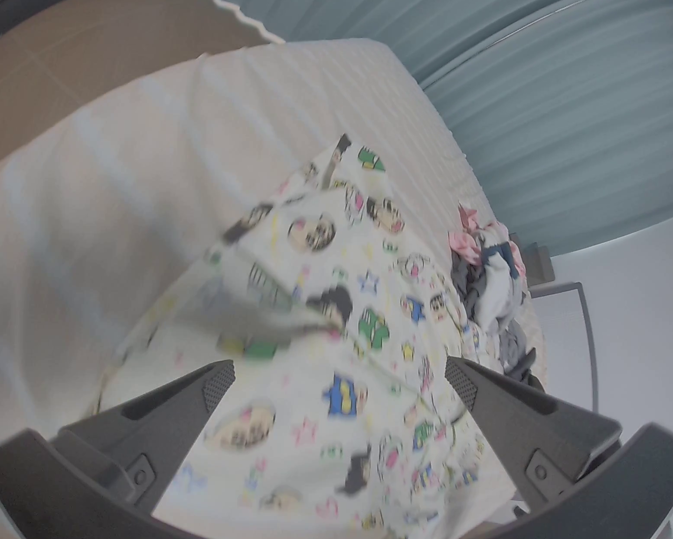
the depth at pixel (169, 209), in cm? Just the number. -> 13.9
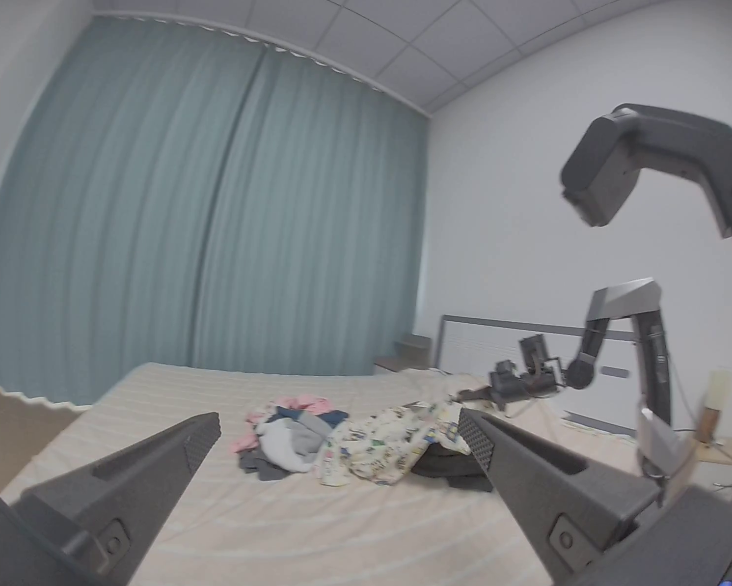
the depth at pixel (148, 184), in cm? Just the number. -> 111.8
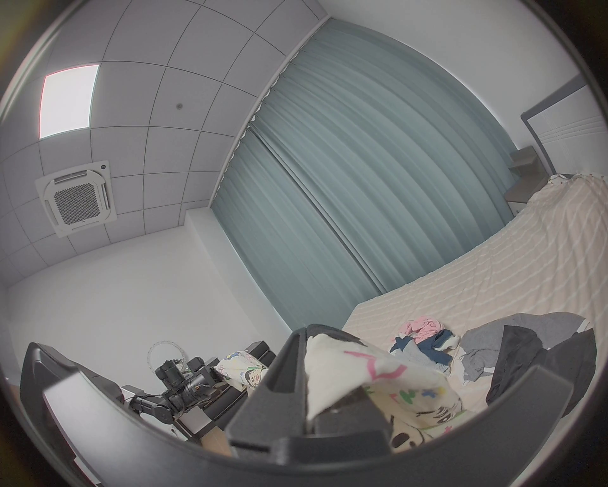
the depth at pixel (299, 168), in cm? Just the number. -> 159.9
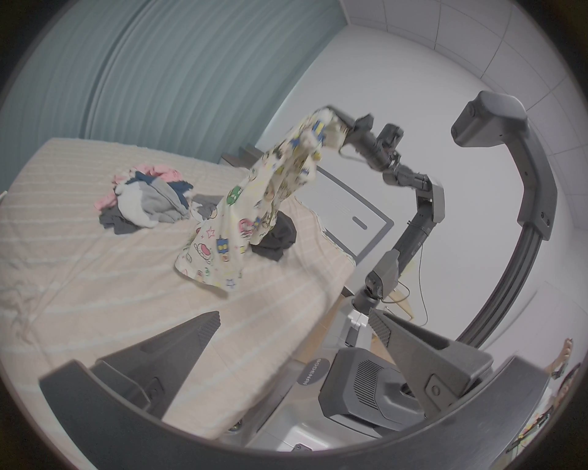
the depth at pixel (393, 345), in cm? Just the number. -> 6.5
